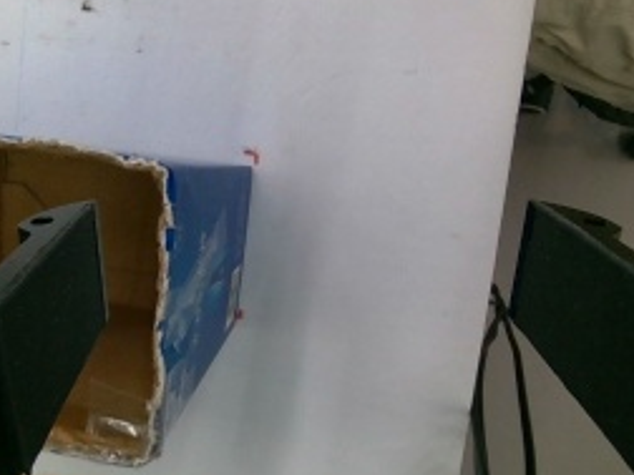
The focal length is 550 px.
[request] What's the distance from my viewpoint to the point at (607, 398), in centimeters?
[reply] 8.9
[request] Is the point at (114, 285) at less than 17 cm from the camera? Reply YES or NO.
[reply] NO
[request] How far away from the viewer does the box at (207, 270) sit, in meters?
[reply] 0.221
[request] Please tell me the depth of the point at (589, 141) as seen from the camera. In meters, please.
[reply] 1.027
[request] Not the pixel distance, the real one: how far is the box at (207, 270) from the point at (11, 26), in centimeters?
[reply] 22.6
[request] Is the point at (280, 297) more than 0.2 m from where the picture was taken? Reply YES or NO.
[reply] YES
